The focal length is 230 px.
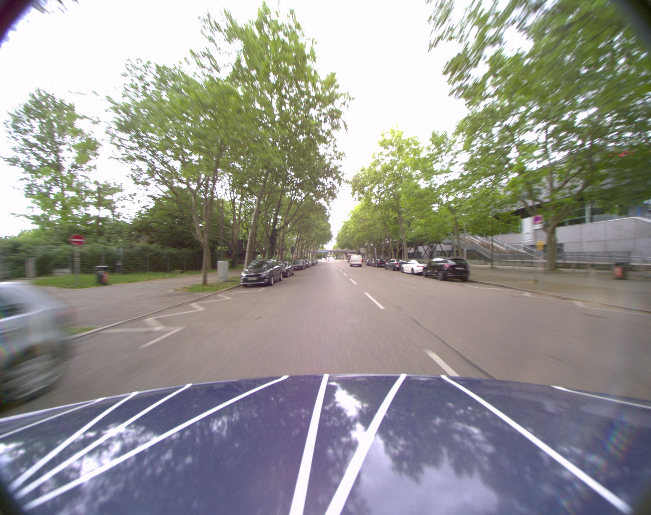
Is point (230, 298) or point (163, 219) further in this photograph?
point (163, 219)

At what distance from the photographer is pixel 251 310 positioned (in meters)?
7.66

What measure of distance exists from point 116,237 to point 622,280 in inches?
1420

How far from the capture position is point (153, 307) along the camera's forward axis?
8.43m

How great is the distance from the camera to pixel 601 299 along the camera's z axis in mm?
8737

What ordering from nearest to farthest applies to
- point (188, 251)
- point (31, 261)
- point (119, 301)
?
point (119, 301), point (31, 261), point (188, 251)

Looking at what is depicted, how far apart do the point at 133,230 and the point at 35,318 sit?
2335cm

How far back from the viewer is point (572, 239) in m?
34.6

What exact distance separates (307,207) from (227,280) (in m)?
17.7

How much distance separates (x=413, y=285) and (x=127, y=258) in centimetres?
2120

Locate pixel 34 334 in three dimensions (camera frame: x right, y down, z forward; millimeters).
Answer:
(-3553, 902, 2774)

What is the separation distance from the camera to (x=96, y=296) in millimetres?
10270

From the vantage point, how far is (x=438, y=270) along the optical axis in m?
15.9

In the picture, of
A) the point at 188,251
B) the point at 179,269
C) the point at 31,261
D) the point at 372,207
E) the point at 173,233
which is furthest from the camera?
the point at 372,207

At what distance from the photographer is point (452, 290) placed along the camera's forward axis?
1075cm

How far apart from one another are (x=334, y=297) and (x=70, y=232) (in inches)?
926

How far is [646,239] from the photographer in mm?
26568

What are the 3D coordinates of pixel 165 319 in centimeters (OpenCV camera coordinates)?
(-482, 177, 683)

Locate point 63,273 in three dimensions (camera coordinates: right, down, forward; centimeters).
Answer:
(-1856, 95, 1614)

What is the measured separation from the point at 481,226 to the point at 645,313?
21802 mm

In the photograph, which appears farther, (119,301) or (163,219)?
(163,219)

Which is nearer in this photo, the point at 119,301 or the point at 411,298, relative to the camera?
the point at 411,298

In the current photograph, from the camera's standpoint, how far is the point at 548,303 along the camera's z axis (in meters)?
8.14
